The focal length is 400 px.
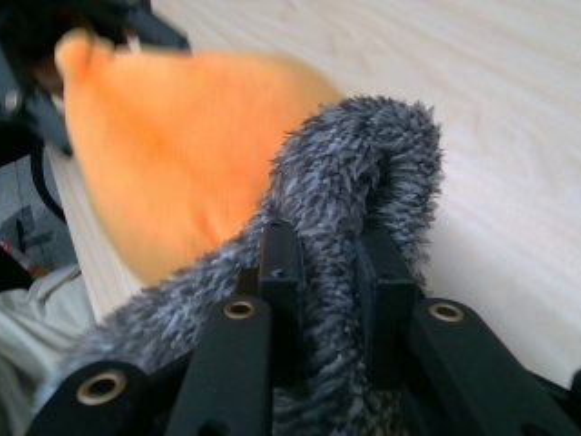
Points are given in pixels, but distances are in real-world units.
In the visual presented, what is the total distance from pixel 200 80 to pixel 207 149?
0.03 meters

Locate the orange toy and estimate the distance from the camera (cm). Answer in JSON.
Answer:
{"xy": [178, 155], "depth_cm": 14.3}

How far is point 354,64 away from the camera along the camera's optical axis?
0.29 m

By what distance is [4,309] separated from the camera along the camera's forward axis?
368 millimetres

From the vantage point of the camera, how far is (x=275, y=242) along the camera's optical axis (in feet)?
0.29

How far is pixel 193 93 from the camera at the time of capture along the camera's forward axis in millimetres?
148

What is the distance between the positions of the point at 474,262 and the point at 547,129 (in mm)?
89

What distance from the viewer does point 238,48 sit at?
1.122 feet

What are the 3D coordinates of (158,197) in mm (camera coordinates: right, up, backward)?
(-47, 7, -140)

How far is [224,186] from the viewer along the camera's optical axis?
130mm

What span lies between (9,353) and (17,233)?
3.950 ft

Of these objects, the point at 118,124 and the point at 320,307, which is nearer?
the point at 320,307

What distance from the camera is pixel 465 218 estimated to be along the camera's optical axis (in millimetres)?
198

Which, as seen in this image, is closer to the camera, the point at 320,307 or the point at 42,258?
the point at 320,307

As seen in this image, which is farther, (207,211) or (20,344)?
(20,344)

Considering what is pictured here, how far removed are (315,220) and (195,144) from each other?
0.07 m

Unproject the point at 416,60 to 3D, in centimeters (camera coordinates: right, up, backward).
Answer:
(8.6, 10.7, -27.0)

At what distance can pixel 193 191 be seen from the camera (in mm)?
130
